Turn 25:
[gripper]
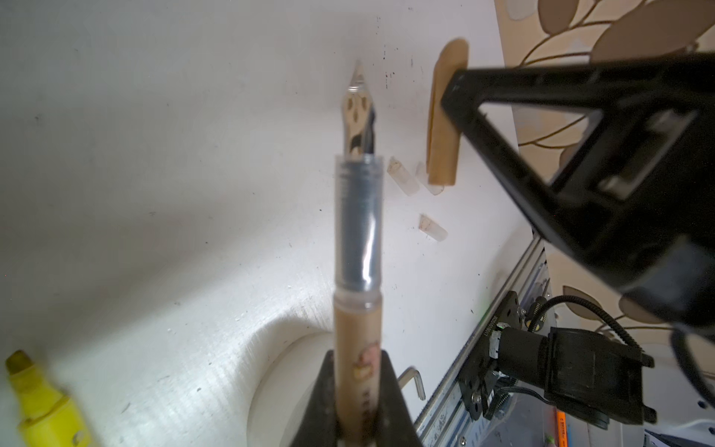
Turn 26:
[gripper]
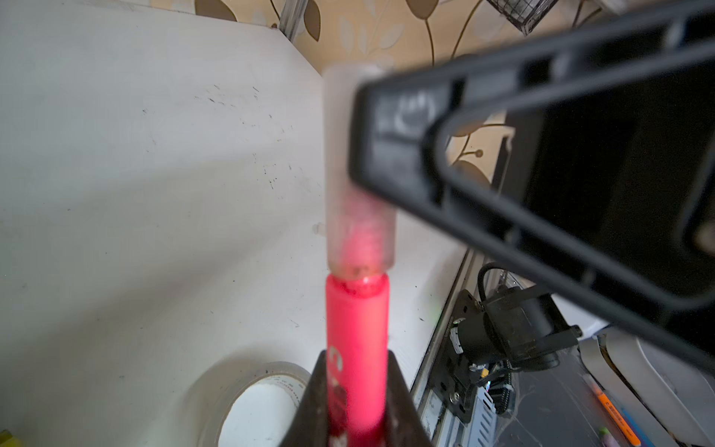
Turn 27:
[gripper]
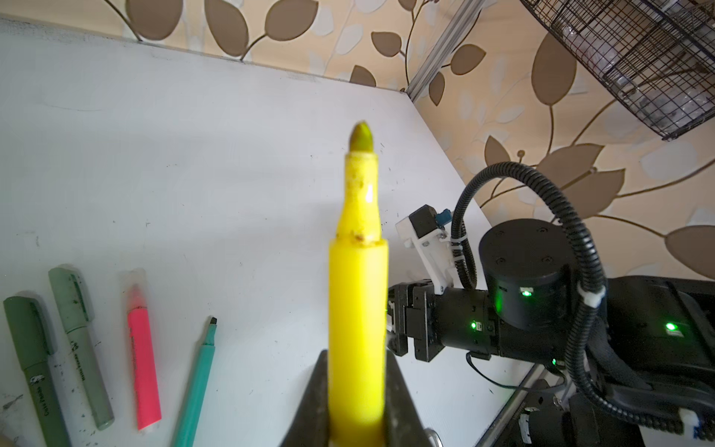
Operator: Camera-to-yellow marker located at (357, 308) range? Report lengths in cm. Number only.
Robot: 6.0
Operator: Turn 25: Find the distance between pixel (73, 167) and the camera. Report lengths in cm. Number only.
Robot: 11.5
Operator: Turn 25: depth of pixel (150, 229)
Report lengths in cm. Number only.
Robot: 13.2
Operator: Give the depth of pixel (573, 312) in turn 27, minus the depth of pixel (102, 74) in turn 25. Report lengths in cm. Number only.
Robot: 4.0
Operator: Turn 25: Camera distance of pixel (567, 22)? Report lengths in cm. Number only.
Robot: 42.6
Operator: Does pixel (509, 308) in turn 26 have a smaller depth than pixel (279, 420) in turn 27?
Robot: No
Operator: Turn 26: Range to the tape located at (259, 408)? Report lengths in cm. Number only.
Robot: 22.4
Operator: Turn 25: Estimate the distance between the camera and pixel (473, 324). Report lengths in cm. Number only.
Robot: 34.6
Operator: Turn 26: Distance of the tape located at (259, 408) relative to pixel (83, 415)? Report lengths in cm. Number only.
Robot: 11.8
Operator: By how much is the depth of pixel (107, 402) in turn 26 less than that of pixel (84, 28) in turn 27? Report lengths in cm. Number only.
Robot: 19.2
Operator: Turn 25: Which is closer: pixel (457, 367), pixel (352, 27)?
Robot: pixel (352, 27)
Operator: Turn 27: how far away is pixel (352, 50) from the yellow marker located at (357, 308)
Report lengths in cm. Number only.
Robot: 68.6
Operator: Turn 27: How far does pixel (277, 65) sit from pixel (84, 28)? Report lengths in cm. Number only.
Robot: 30.0
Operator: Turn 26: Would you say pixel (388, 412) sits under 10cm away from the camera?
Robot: Yes
